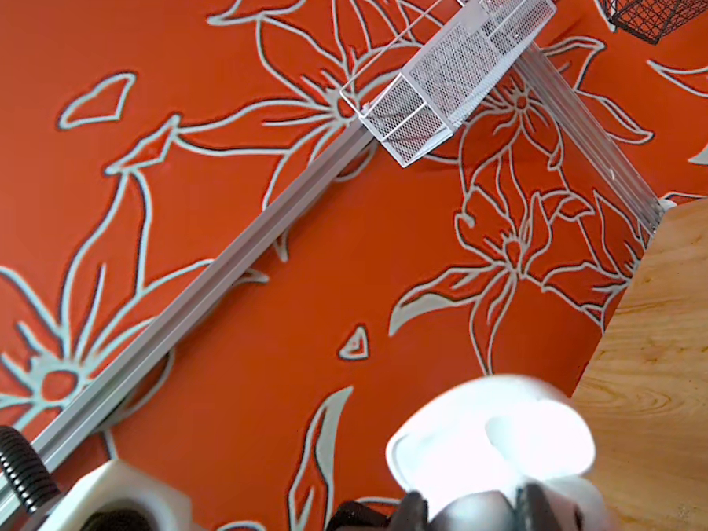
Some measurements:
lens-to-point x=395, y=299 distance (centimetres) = 69.1
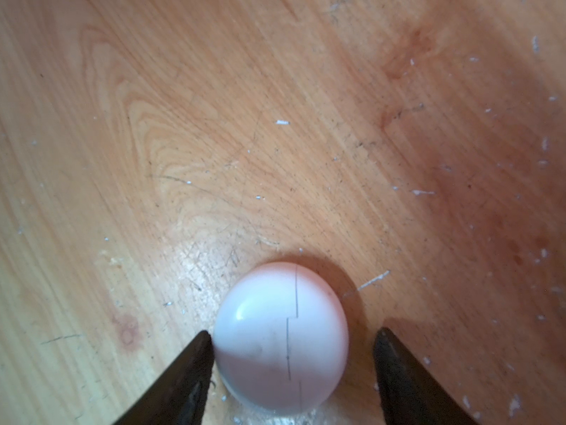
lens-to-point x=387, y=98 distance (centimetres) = 10.1
